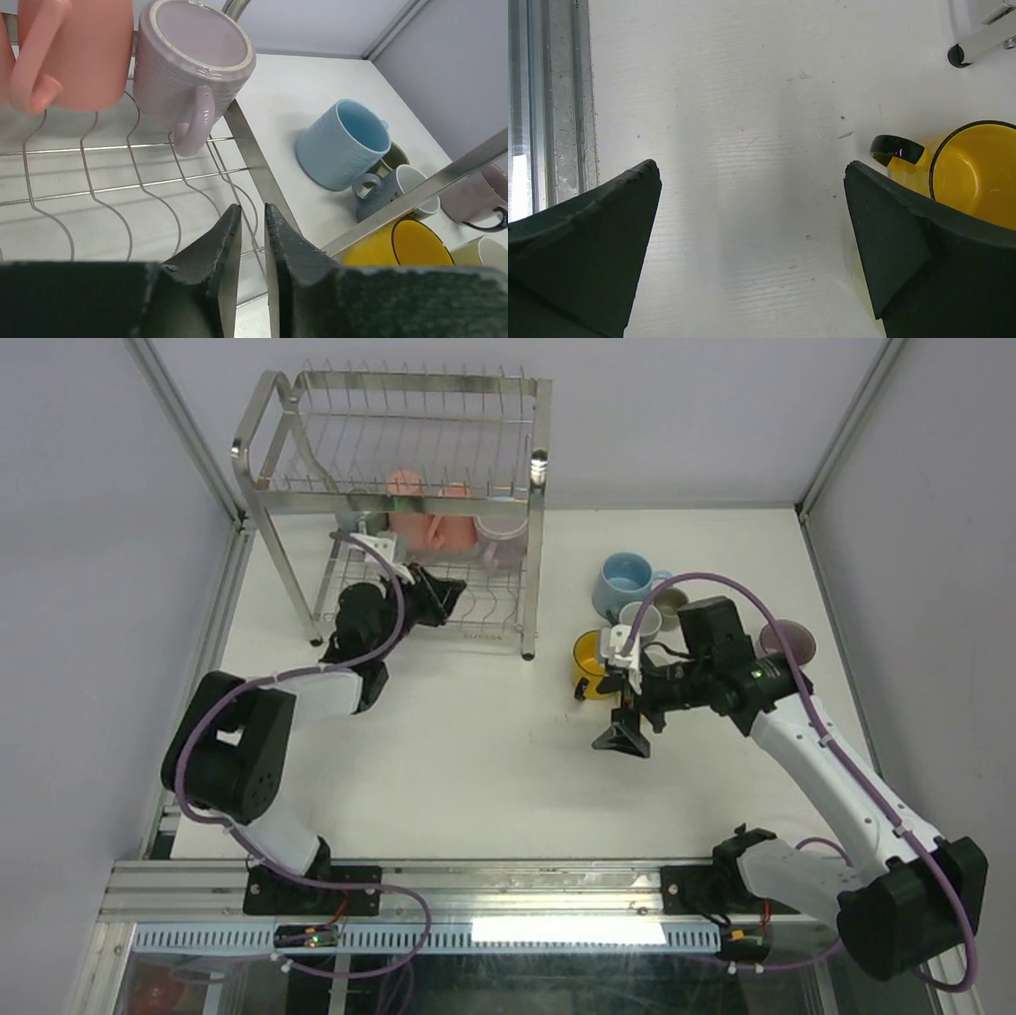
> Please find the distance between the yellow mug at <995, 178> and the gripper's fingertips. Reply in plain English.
Distance is 0.242 m.
